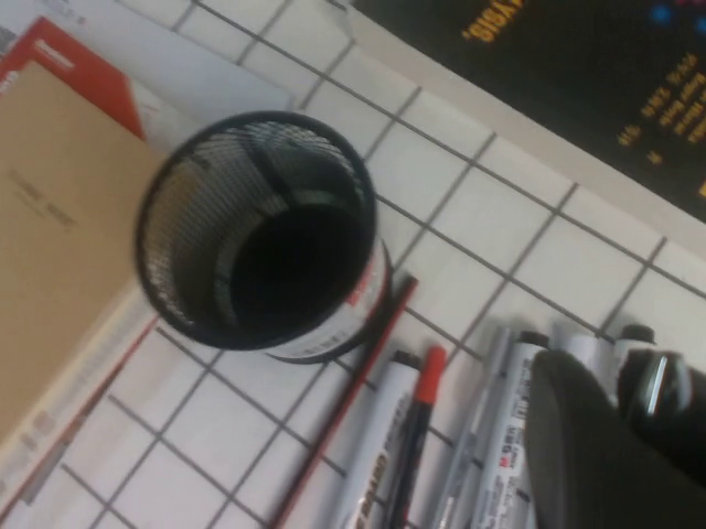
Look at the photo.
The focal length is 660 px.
> Tell me the distance from the viewpoint to point x=686, y=216. In centimetres, please. Round it. Don't use digits.
Twenty-nine centimetres
> Give me the range from the camera to point x=109, y=192. In centimetres, please. Round it. Don't use digits.
Thirty-four centimetres
> Distance from camera to point x=630, y=279: does it exceed 78 centimetres?
No
> Quick one: depth of point x=150, y=94, in centimetres? Round it. Don't use digits.
Thirty-six centimetres
> Along the viewing direction, how far away is point x=310, y=202, in centimetres? Round it. Don't use digits.
Thirty-three centimetres
